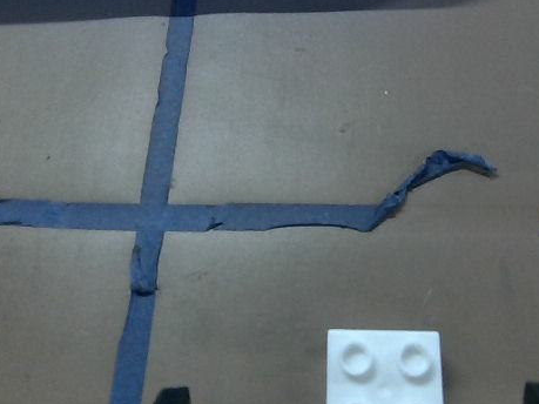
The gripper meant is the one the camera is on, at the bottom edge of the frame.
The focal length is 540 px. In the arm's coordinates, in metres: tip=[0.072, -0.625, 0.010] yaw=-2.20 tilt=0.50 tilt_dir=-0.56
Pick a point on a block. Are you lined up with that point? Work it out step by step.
Block: pixel (386, 390)
Where the gripper would land: (354, 402)
Gap right in the picture ≈ 0.009 m
Gap up in the picture ≈ 0.003 m
Picture right, in the arm's axes = (cos(yaw), sin(yaw)) = (cos(-2.20), sin(-2.20)) = (-0.589, -0.808)
Picture up, in the arm's axes = (-sin(yaw), cos(yaw)) = (0.808, -0.589)
Move = gap right · picture right + gap up · picture up = 0.009 · (-0.589, -0.808) + 0.003 · (0.808, -0.589) = (-0.003, -0.009) m
New position = tip + move = (0.072, -0.625) + (-0.003, -0.009) = (0.069, -0.634) m
Length of the move = √((-0.003)² + (-0.009)²) = 0.009 m
Lined up (within 0.02 m)? 0.009 < 0.02, so yes
